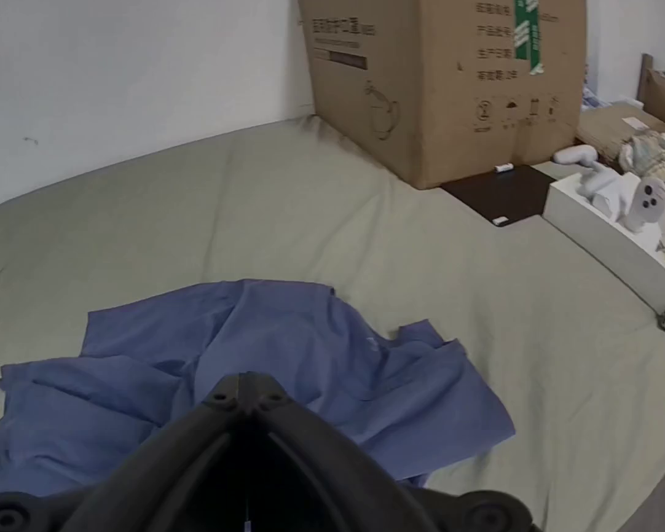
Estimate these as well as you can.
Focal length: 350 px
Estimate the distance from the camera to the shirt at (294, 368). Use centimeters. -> 34.9
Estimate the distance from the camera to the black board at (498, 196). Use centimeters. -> 62.0
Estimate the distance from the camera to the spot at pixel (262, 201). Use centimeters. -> 63.4
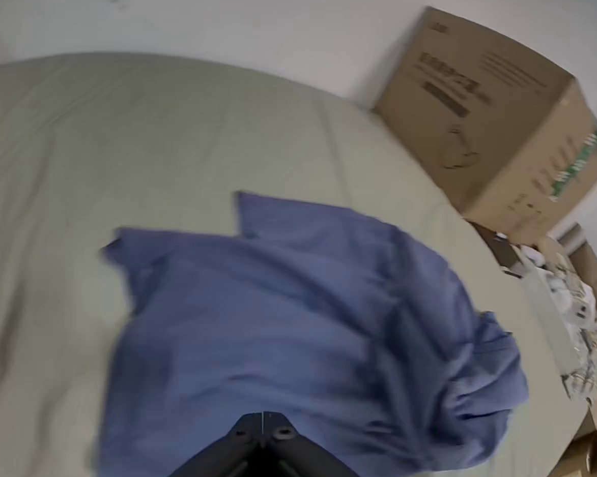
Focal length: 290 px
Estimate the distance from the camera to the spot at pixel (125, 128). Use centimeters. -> 36.7
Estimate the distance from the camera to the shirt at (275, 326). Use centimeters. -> 23.3
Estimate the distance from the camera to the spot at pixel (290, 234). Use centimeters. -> 32.7
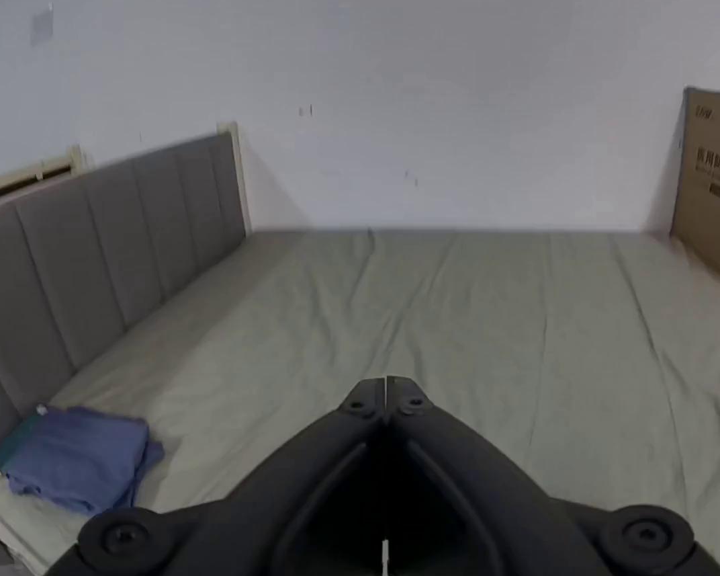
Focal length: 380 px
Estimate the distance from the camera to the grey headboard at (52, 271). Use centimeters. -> 56.1
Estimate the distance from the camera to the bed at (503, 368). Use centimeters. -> 60.3
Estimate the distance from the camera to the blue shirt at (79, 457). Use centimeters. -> 43.7
